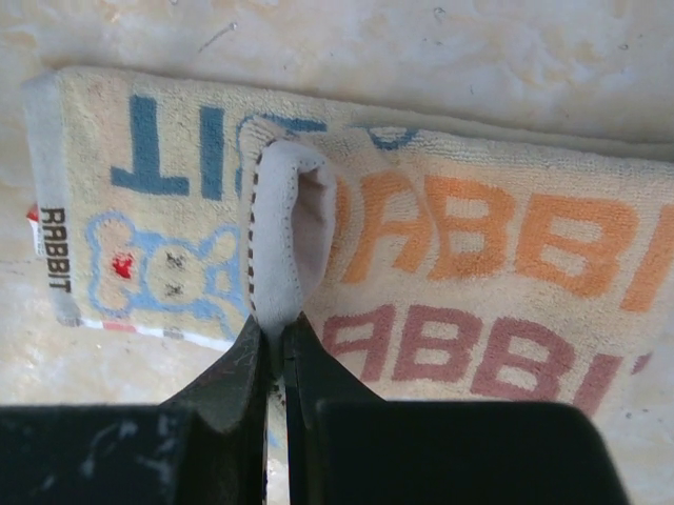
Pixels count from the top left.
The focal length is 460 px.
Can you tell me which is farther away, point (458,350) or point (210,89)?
point (458,350)
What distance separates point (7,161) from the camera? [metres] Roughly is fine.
0.20
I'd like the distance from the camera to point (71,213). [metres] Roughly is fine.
0.19
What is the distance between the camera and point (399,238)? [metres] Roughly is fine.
0.18
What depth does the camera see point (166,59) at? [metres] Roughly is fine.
0.18
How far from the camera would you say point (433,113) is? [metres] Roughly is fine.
0.19
